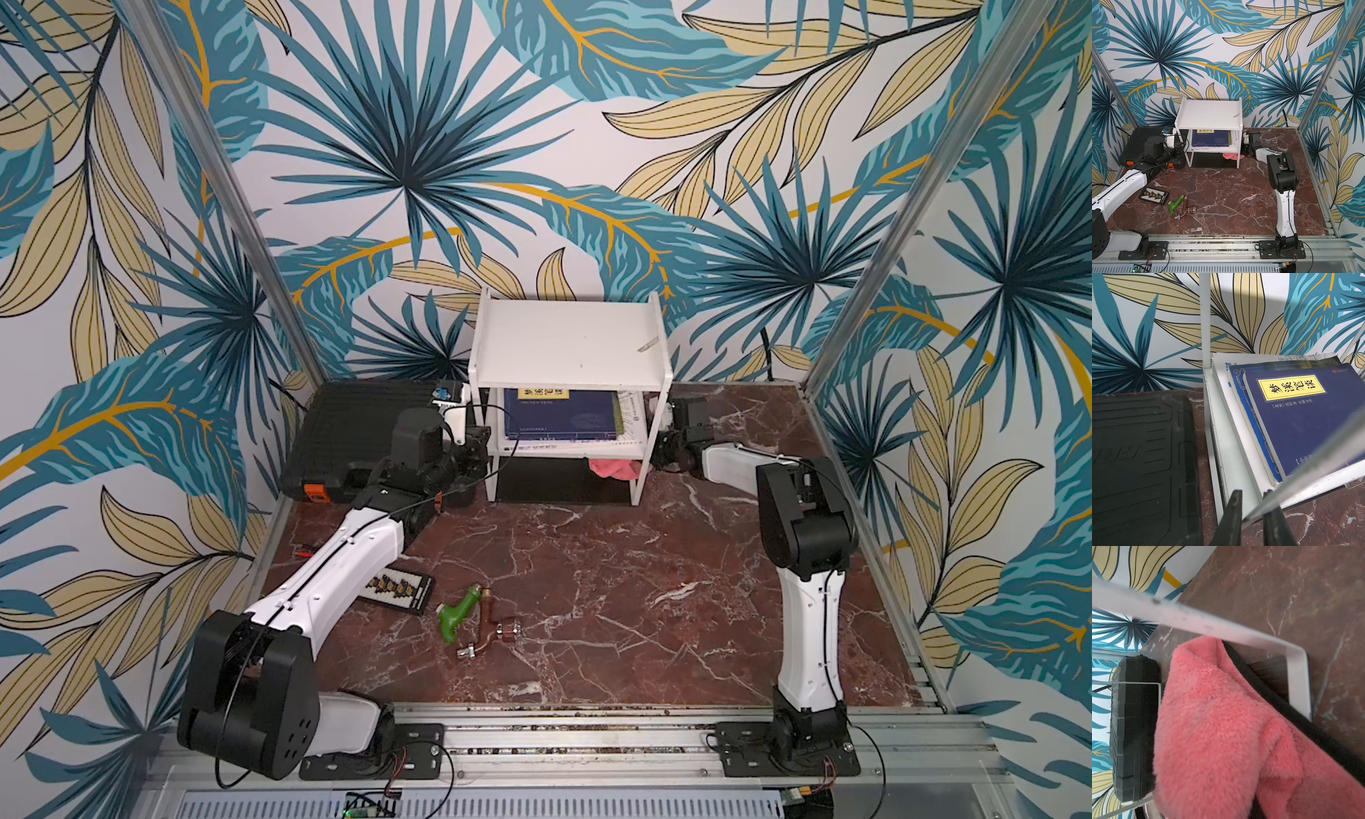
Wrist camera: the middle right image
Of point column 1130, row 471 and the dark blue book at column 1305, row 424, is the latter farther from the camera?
No

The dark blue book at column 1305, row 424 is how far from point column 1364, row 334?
616 mm

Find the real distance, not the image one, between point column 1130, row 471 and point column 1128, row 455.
25 mm

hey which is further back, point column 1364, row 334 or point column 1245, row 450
Point column 1364, row 334

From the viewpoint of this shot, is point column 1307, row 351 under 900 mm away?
Yes

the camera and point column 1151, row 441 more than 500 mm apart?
No

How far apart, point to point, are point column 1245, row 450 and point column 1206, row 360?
128 mm

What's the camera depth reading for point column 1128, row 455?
258 mm

